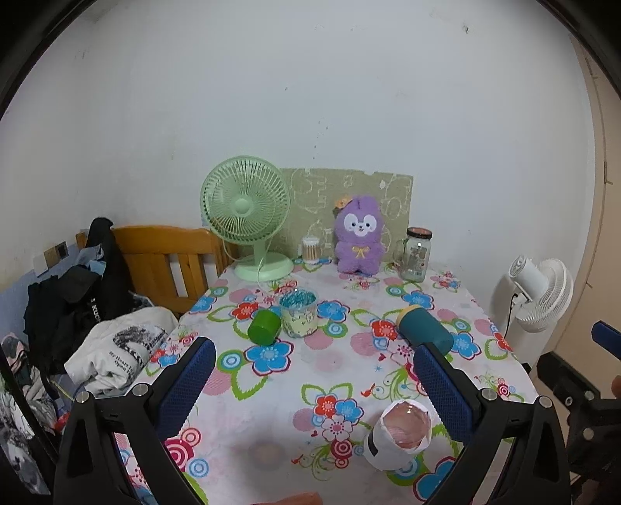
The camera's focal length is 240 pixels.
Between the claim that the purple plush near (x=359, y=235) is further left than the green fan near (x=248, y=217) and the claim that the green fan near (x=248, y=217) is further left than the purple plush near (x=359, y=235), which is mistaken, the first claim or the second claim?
the first claim
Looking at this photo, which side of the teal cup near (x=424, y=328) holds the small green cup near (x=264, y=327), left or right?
left
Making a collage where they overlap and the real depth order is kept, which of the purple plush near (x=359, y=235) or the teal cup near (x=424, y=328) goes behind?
the purple plush
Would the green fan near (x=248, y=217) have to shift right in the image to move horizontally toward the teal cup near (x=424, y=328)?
yes
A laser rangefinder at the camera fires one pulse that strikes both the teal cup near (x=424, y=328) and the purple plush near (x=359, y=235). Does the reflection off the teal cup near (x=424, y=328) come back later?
no
